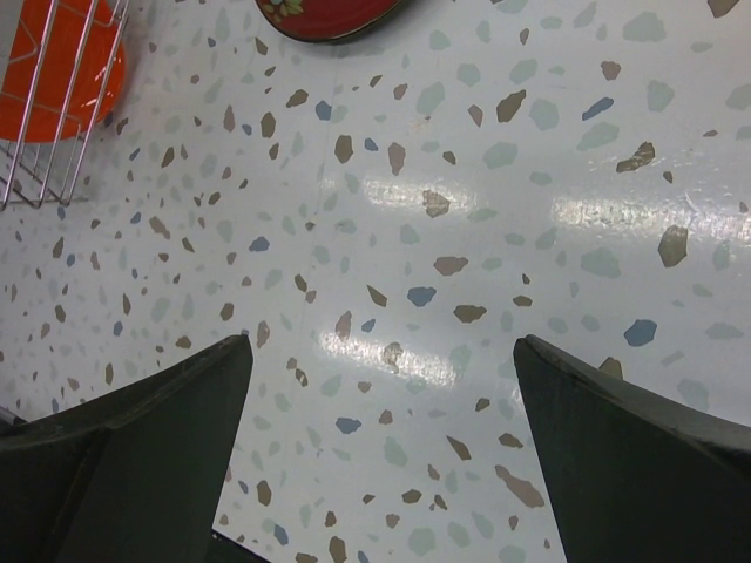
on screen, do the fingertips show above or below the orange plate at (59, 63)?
Below.

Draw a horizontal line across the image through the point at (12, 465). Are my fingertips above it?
Yes.

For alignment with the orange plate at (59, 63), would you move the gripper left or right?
Left.

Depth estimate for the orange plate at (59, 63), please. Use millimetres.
367 mm.

